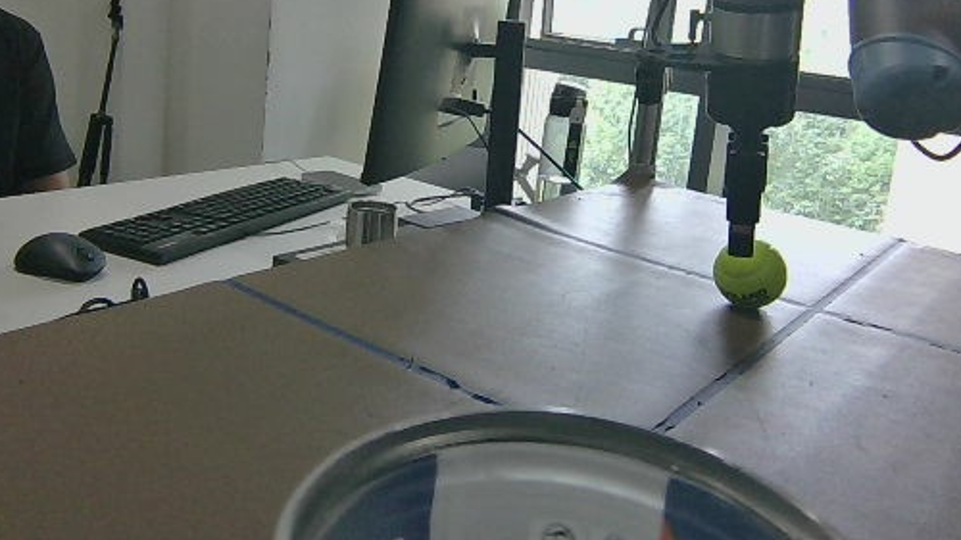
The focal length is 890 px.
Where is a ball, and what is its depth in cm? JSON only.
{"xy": [752, 283], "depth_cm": 83.5}
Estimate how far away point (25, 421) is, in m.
0.525
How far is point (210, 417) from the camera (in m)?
0.552
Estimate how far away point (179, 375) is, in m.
0.603
